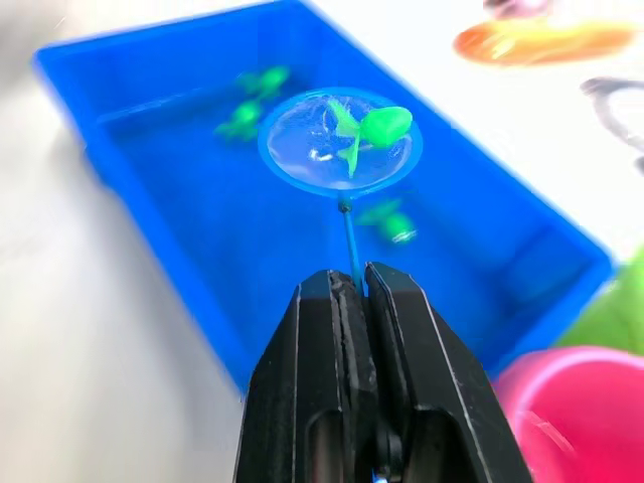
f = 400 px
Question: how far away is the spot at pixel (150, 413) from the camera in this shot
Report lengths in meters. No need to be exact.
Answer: 0.20 meters

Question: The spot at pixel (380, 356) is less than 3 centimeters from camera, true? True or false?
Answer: False

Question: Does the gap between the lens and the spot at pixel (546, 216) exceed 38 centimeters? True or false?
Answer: False

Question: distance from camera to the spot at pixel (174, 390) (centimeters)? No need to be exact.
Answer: 21 centimeters

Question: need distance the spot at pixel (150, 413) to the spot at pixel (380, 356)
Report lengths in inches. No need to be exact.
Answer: 7 inches

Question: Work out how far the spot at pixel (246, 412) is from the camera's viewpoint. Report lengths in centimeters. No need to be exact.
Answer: 6 centimeters

